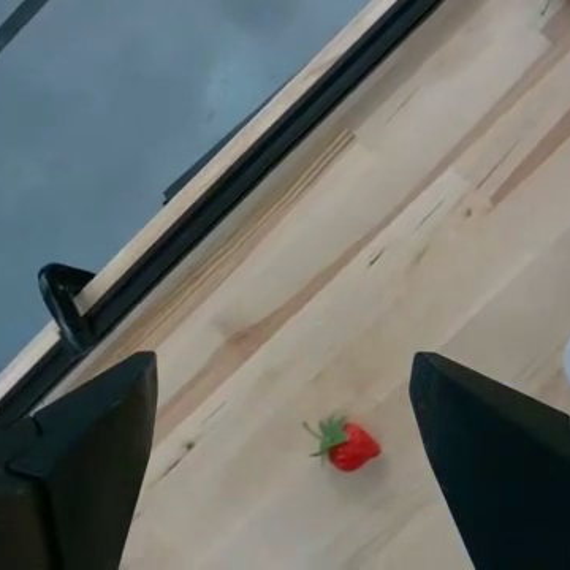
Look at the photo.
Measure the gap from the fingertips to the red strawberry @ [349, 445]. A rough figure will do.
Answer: Approximately 10 in.
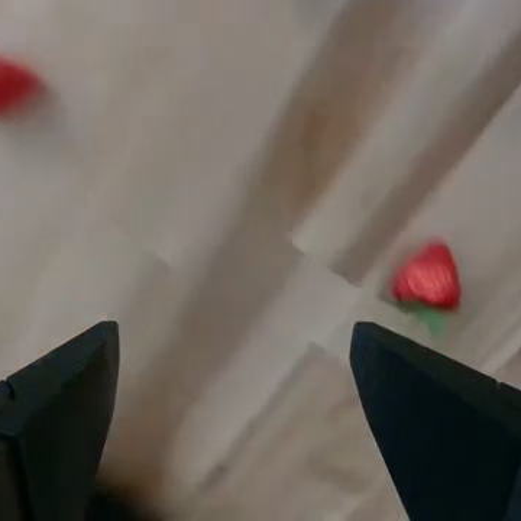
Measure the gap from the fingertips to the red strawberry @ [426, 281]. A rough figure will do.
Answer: Approximately 6 in.
